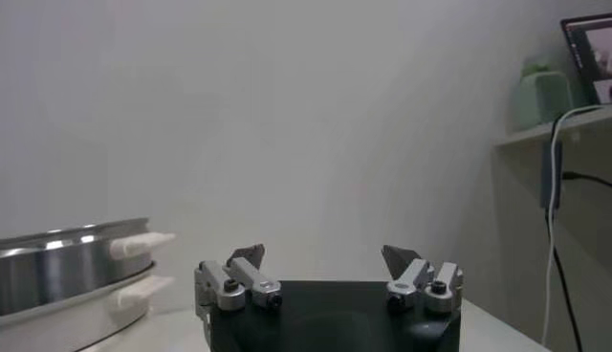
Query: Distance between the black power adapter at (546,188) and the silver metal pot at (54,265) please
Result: approximately 29.3 inches
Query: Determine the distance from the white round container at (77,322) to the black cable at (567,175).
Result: approximately 30.7 inches
